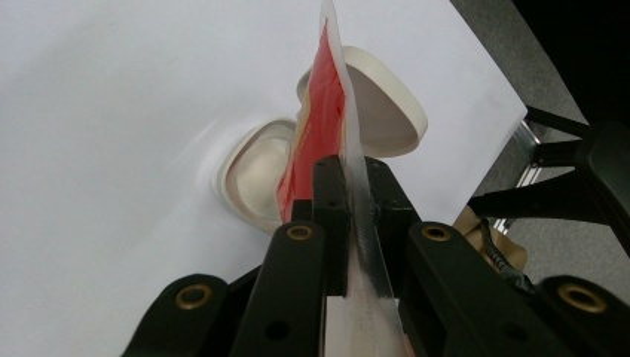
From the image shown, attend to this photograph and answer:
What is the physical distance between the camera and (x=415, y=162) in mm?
382

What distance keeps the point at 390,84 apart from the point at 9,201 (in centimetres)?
29.2

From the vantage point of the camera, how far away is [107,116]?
0.881 ft

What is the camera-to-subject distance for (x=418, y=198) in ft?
1.262

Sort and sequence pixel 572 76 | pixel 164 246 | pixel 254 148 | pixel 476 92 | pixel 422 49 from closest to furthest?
pixel 254 148
pixel 164 246
pixel 422 49
pixel 476 92
pixel 572 76

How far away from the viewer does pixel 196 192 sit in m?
0.294

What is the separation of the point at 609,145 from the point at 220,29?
0.456 meters

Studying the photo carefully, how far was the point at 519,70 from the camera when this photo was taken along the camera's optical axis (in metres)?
1.333

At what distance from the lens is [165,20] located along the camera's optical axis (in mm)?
284

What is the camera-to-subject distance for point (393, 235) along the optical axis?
83 mm

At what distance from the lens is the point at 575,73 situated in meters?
1.195

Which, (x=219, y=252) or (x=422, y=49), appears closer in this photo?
(x=219, y=252)

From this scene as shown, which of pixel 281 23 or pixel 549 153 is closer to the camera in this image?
pixel 281 23

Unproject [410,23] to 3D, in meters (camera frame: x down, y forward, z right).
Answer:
(-0.183, 0.377, 0.112)

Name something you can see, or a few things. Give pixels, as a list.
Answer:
- cup (248, 179)

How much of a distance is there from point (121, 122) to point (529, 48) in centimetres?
158.5

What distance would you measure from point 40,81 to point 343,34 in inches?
10.84

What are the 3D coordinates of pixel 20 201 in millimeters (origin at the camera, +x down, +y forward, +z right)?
(18, 248, -228)
